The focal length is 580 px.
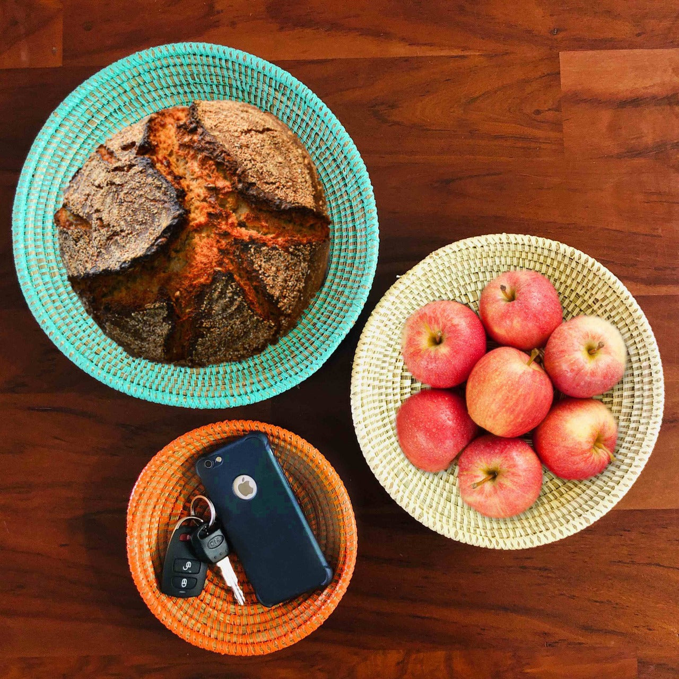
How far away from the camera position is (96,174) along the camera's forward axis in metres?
0.64

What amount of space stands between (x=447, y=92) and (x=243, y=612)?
786mm

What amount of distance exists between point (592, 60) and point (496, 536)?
676 mm

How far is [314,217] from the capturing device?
2.17 feet

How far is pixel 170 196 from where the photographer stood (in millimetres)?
597

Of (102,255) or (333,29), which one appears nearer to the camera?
(102,255)

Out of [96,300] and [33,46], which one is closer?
[96,300]

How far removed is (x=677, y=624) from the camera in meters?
0.85

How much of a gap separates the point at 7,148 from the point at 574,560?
1011mm

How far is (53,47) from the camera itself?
0.84 meters

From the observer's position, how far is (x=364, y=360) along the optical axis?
73 centimetres

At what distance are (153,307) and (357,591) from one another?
1.68ft

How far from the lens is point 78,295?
0.70 metres

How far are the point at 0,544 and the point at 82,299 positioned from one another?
0.44m

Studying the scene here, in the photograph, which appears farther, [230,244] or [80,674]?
[80,674]

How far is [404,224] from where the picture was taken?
2.74ft

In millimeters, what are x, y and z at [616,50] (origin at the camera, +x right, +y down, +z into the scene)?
(397, -414, 837)

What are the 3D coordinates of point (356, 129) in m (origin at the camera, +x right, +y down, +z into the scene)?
(0.02, -0.30, 0.83)

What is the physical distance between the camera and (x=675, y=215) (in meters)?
0.84

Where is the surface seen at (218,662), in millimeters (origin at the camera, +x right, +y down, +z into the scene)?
(-177, 472, 854)

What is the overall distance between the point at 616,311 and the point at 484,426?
0.72 feet
